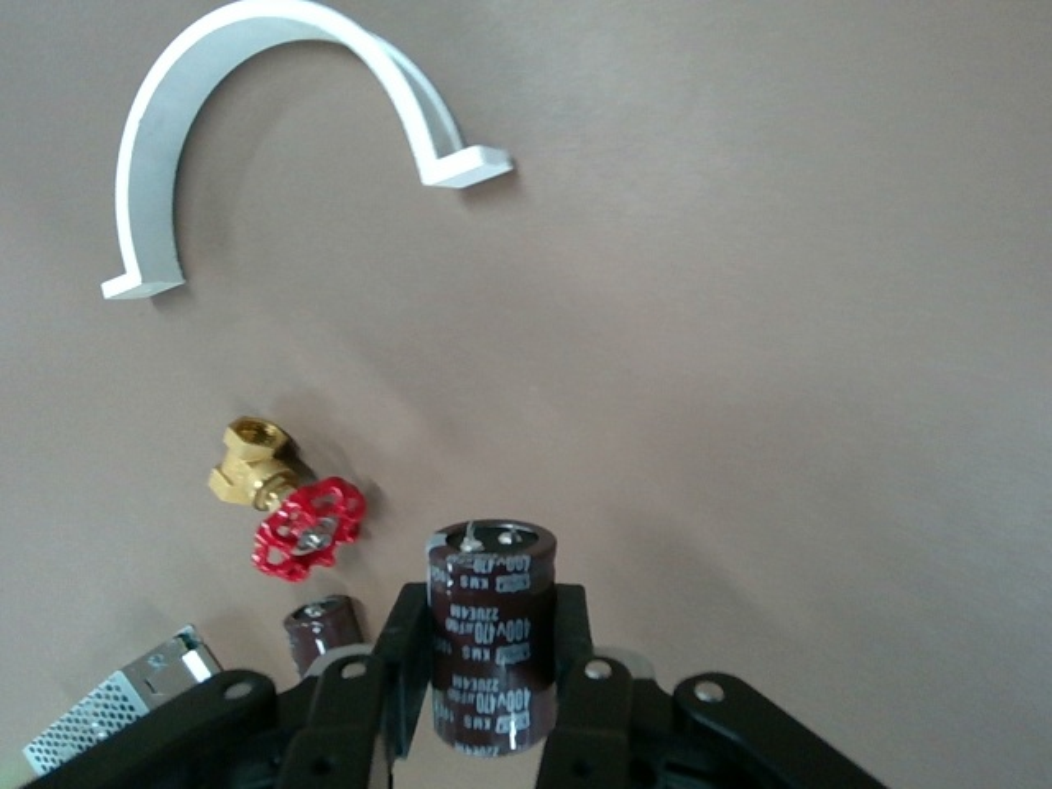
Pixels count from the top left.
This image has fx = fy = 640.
Width-wise, the red valve located at 298,538 comes in at 1.9 inches.
The range from the camera to the white curved bracket located at 242,28 is 9.9 inches.
